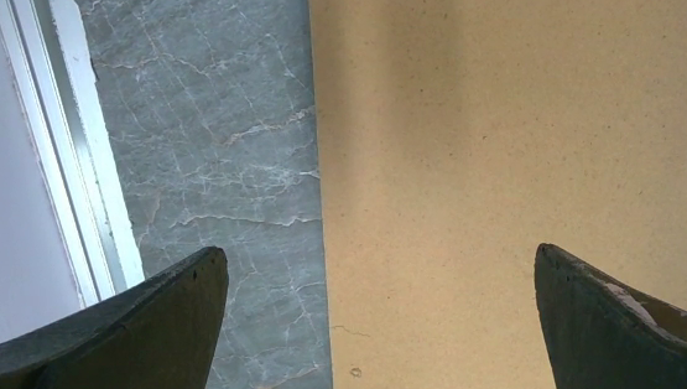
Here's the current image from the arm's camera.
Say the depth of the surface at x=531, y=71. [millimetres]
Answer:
191 mm.
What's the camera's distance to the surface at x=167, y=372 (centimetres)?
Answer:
11.0 cm.
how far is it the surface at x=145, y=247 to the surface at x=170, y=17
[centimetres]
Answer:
10.8 cm.
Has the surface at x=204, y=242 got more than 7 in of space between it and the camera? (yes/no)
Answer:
Yes.
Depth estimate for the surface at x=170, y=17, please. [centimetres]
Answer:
21.6 cm.
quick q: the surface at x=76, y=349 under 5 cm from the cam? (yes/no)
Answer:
No.
